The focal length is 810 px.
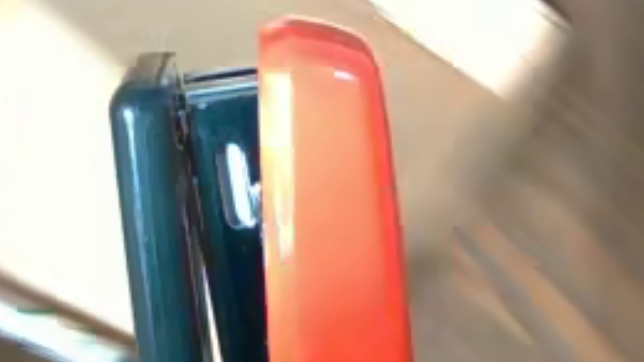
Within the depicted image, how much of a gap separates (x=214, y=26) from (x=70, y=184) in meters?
0.100

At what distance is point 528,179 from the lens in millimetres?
321

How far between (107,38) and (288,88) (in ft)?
0.558

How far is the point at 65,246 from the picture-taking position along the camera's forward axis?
31.5 cm

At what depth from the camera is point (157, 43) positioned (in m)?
0.241

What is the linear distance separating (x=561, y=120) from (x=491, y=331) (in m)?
0.088

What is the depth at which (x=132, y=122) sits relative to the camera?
78mm

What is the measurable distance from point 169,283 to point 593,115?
0.907ft

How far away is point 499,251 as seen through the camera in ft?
1.042

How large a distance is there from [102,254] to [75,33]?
114 millimetres

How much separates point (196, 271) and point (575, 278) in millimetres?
262

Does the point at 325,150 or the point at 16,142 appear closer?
the point at 325,150

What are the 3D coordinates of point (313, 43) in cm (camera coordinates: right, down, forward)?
(-0.1, -1.3, 7.7)

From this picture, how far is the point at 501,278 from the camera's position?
1.037ft

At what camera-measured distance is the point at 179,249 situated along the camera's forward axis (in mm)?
79

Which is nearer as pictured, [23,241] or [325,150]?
[325,150]

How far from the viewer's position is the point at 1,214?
1.036ft

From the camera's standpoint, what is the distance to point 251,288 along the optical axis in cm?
8.3

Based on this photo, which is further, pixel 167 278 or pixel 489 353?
pixel 489 353

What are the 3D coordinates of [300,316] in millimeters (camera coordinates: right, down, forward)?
(-2, 12, 74)

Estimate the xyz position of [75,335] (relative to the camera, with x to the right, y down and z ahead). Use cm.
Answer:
(-9.7, 6.1, 31.0)
